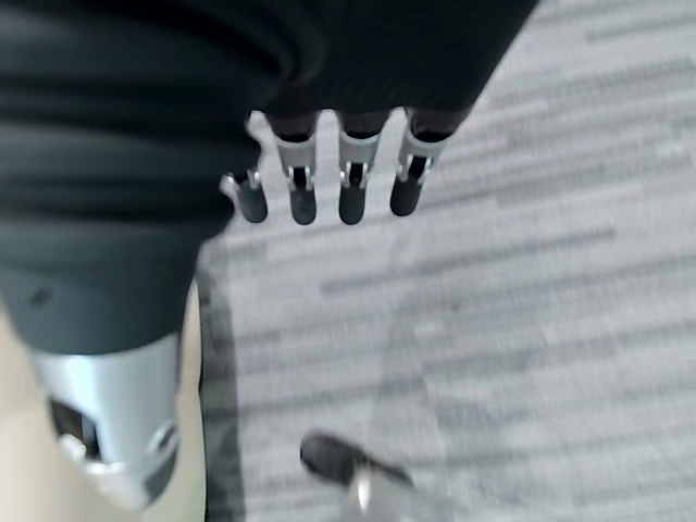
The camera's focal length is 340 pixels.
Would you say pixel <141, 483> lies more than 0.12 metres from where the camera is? no
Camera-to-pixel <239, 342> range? I'd estimate 0.673 metres.
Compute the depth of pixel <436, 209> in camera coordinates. Pixel <436, 209> sits about 0.662 metres away.
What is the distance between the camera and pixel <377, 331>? 0.630 metres or so.
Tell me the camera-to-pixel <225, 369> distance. The depth is 0.666 metres.
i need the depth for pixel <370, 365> I'd estimate 0.619 metres.
